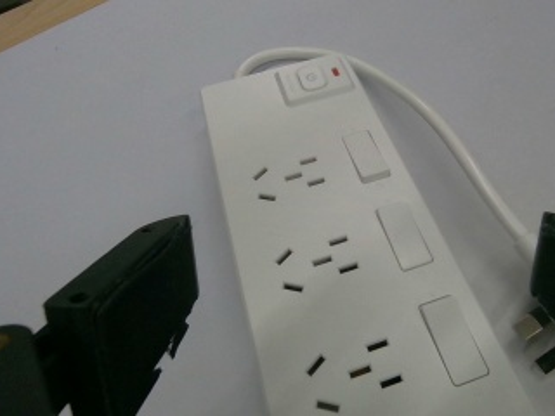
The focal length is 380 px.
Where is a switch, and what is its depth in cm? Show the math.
Position in the image: (410, 247)
Edge pixels: (390, 205), (417, 265)
Size in the image = sqrt((417 - 390)^2 + (265 - 205)^2) = 66 px
Physical size: about 2.8 cm
Distance = focal length * physical size / size in the image = 380 * 2.8 / 66 = 16.1 cm
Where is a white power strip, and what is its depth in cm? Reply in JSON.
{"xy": [377, 344], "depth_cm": 13.7}
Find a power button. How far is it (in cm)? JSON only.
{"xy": [313, 80], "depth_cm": 20.4}
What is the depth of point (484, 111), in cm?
22.3
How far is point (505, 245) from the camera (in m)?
0.180
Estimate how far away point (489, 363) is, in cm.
13.2
